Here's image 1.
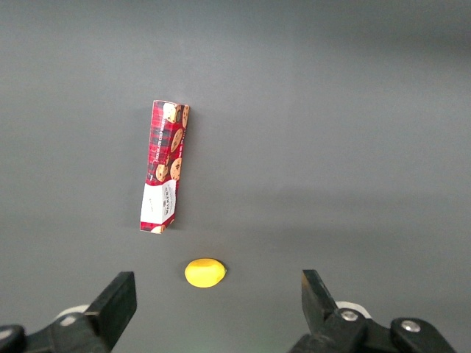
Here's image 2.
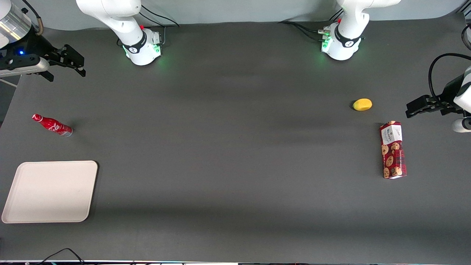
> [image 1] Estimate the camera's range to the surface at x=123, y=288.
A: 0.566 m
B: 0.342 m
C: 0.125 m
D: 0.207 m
C
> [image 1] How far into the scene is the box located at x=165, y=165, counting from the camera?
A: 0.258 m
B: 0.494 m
B
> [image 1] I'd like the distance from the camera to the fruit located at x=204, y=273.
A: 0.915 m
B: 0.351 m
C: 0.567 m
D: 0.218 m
C
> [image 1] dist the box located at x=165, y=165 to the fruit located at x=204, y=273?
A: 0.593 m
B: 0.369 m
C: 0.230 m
C
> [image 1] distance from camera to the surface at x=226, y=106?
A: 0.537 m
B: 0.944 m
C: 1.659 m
A
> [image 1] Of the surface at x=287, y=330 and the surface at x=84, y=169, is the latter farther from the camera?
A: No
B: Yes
A
